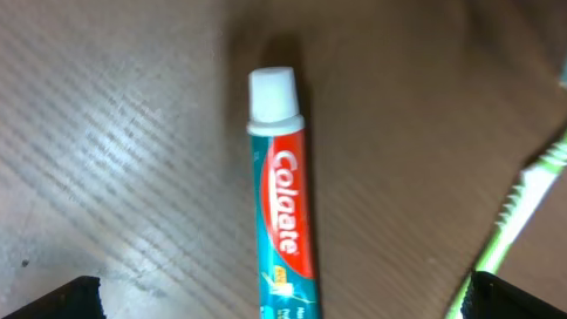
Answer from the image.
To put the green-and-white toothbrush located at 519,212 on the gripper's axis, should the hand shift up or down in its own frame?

Down.

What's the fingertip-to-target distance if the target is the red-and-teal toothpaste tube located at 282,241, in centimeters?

6.4 centimeters.

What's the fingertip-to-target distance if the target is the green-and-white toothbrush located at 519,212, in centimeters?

14.4 centimeters.

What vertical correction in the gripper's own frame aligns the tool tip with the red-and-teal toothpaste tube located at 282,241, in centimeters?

2.8 centimeters down.

